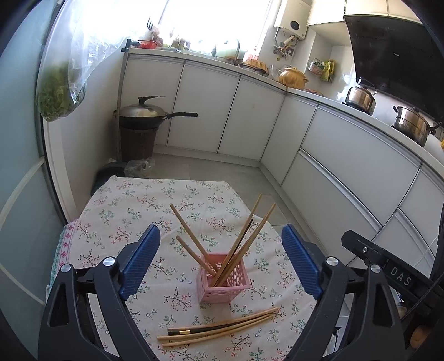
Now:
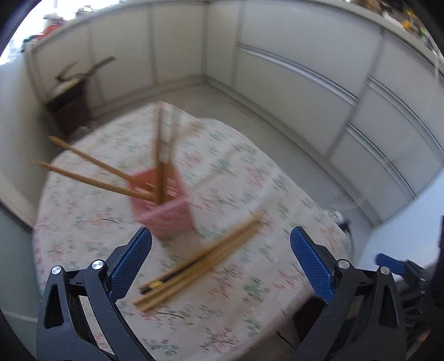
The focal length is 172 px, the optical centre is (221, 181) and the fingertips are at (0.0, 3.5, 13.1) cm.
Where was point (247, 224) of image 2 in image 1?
[267, 311]
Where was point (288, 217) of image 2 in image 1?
[296, 315]
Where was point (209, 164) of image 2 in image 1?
[253, 258]
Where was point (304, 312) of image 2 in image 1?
out of view
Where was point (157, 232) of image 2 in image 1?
[203, 297]
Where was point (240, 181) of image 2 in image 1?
[271, 279]
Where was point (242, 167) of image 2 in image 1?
[276, 269]
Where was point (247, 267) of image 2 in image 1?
[256, 340]
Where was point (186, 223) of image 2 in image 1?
[227, 299]
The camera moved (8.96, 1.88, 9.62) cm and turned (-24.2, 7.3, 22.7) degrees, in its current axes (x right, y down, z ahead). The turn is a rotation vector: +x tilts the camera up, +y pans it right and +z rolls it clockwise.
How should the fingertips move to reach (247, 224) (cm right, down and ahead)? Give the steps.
Same point in image 1: (267, 311)
Lens distortion: too large to triangulate
Depth ≈ 28.7 cm
Right of the camera ≈ 4.4 cm
Down from the camera ≈ 7.4 cm
From the fingertips = (right, down, depth) - fingertips = (4.4, 7.4, 28.7) - (0.0, 3.5, 13.1) = (4.4, 3.9, 15.6) cm
Is that point where the fingertips would close? no
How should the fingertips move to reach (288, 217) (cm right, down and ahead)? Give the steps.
Same point in image 1: (296, 315)
Lens distortion: too large to triangulate
Depth ≈ 30.1 cm
Right of the camera ≈ 12.6 cm
Down from the camera ≈ 6.8 cm
From the fingertips = (right, down, depth) - fingertips = (12.6, 6.8, 30.1) - (0.0, 3.5, 13.1) = (12.6, 3.3, 17.0) cm
Is that point where the fingertips would close? no
